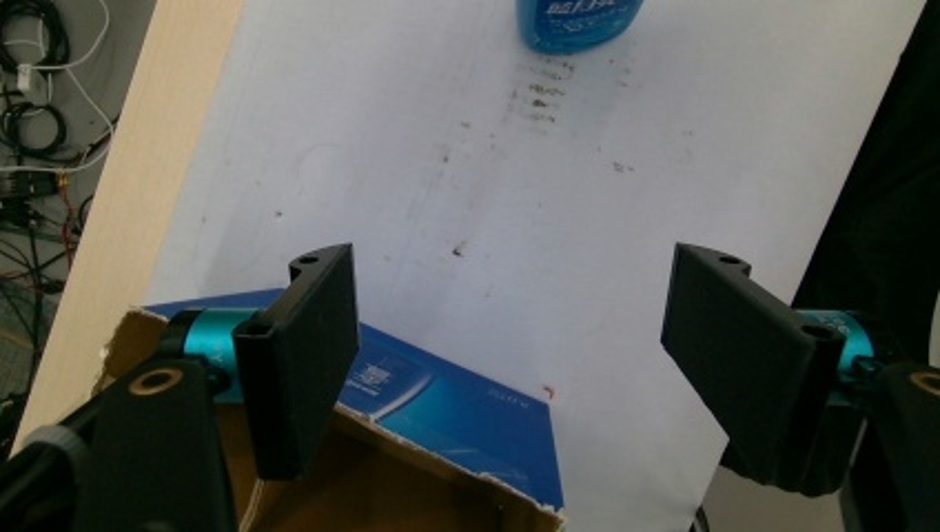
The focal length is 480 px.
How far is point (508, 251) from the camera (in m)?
0.390
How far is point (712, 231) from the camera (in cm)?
37.4
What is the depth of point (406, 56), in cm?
39.0
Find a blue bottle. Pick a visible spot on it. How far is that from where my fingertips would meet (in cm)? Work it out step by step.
Where the fingertips would meet: pixel (511, 298), depth ≈ 11.4 cm
Blue bottle: pixel (562, 27), depth ≈ 35.3 cm
Forward = object depth - fingertip depth = 35.3 - 11.4 = 23.9 cm
Right of the fingertips ≈ 5.8 cm
Down from the fingertips ≈ -18.3 cm
Straight-line distance = √(forward² + right² + down²) = √(23.9² + 5.8² + (-18.3)²) = 30.7 cm
